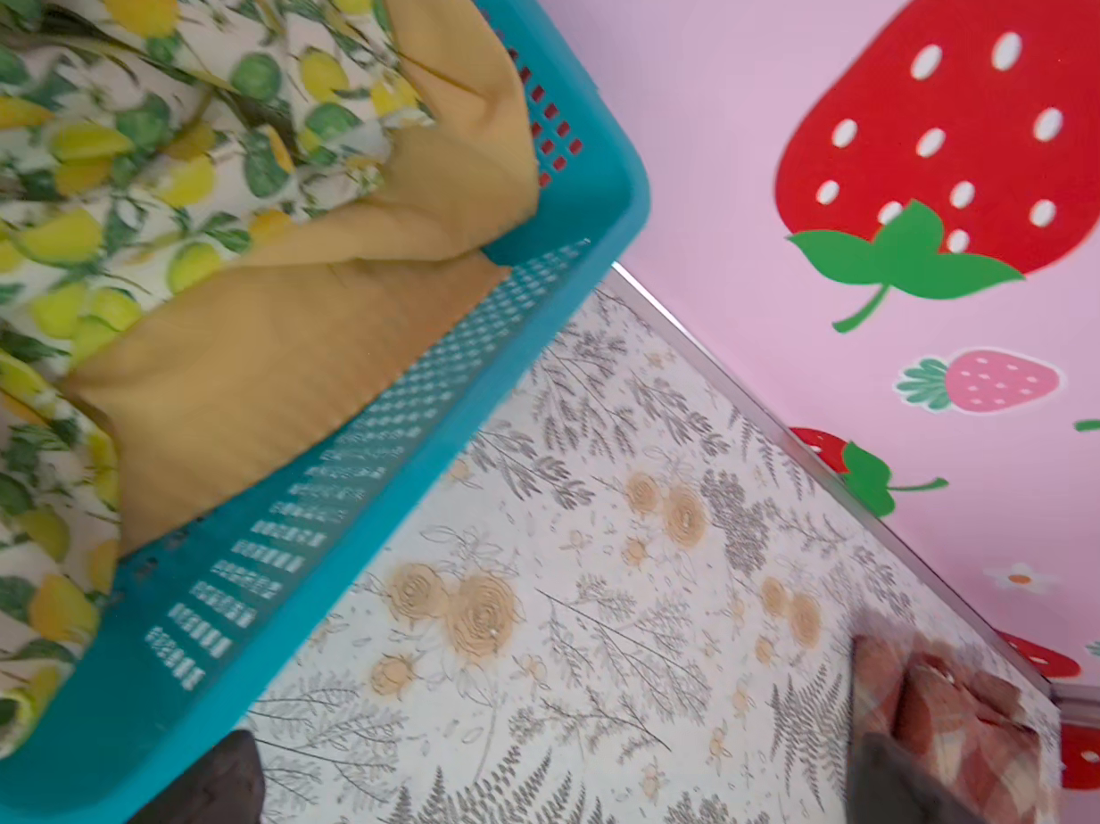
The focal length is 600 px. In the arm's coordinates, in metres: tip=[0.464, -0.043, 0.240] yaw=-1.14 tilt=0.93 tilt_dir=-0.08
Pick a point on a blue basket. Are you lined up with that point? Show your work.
Blue basket: at (235, 583)
Going straight down, the gripper lands at: (280, 677)
Error right in the picture ~ -0.030 m
Error up in the picture ~ 0.036 m
Picture right, in the arm's axes = (cos(yaw), sin(yaw)) = (cos(-1.14), sin(-1.14)) = (0.418, -0.909)
Picture up, in the arm's axes = (-sin(yaw), cos(yaw)) = (0.909, 0.418)
Move = error right * picture right + error up * picture up = -0.030 * (0.418, -0.909) + 0.036 * (0.909, 0.418) = (0.020, 0.042) m
Goal = tip + move = (0.464, -0.043) + (0.020, 0.042) = (0.484, -0.001) m
Length of the move = sqrt(0.020**2 + 0.042**2) = 0.047 m
Lined up (within 0.02 m)? 0.047 >= 0.02, so no
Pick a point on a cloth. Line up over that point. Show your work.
Cloth: at (51, 96)
Going straight down, the gripper lands at: (280, 677)
Error right in the picture ~ -0.107 m
Error up in the picture ~ 0.176 m
Picture right, in the arm's axes = (cos(yaw), sin(yaw)) = (cos(-1.14), sin(-1.14)) = (0.418, -0.909)
Picture up, in the arm's axes = (-sin(yaw), cos(yaw)) = (0.909, 0.418)
Move = error right * picture right + error up * picture up = -0.107 * (0.418, -0.909) + 0.176 * (0.909, 0.418) = (0.115, 0.171) m
Goal = tip + move = (0.464, -0.043) + (0.115, 0.171) = (0.579, 0.128) m
Length of the move = sqrt(0.115**2 + 0.171**2) = 0.206 m
Lined up already (within 0.02 m)? 0.206 >= 0.02, so no
